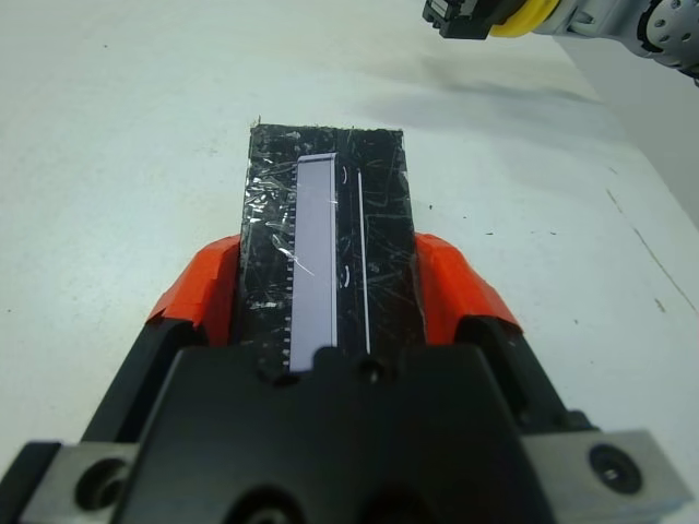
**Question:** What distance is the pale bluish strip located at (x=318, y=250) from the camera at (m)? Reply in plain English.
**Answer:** Approximately 0.116m.

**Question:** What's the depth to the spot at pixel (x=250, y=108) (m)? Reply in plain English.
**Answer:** Close to 0.207m.

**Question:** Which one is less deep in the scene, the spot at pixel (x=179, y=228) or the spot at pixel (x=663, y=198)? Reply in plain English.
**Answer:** The spot at pixel (x=179, y=228) is in front.

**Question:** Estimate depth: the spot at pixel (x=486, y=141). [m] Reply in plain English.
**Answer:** I'd estimate 0.204m.

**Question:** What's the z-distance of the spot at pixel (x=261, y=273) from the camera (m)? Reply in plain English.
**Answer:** Its depth is about 0.113m.

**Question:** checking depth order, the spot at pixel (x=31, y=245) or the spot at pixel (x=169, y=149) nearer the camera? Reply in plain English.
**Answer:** Pretty sure it's the spot at pixel (x=31, y=245).

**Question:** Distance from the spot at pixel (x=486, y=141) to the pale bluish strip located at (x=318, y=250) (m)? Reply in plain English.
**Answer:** ~0.154m

